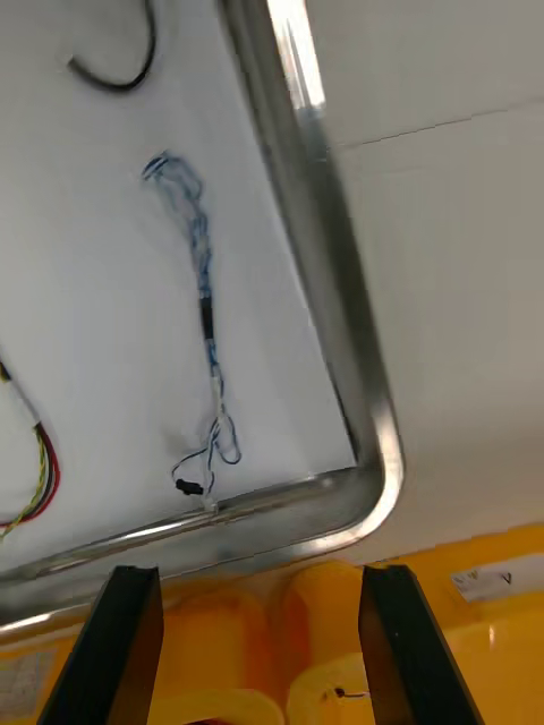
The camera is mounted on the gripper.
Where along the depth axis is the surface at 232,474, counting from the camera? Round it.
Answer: Depth: 23cm.
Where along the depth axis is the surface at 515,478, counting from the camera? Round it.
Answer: Depth: 25cm.
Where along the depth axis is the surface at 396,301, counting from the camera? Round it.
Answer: Depth: 22cm.
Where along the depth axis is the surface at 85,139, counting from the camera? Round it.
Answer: Depth: 19cm.
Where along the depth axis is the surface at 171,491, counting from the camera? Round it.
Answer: Depth: 23cm.
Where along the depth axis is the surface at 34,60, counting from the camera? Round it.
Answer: Depth: 18cm.
